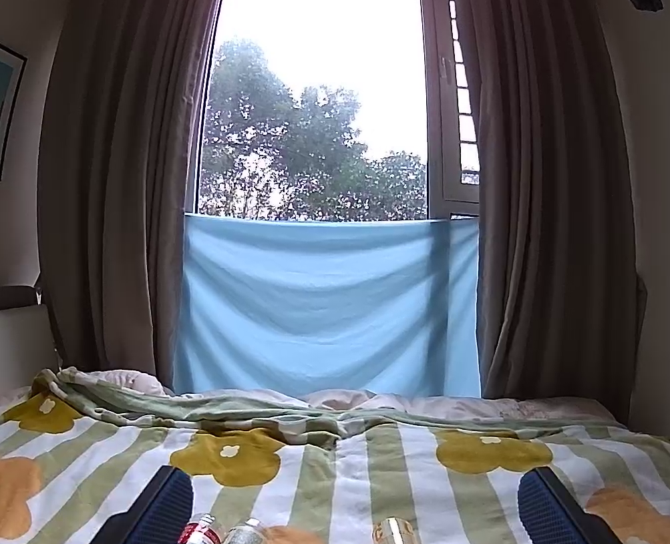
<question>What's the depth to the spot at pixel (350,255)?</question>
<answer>It's 5 ft away.</answer>
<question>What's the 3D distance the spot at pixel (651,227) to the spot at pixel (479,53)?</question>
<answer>I'd say 3 ft.</answer>
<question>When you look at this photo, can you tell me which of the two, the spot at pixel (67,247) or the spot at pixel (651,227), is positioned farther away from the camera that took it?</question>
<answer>The more distant is the spot at pixel (67,247).</answer>
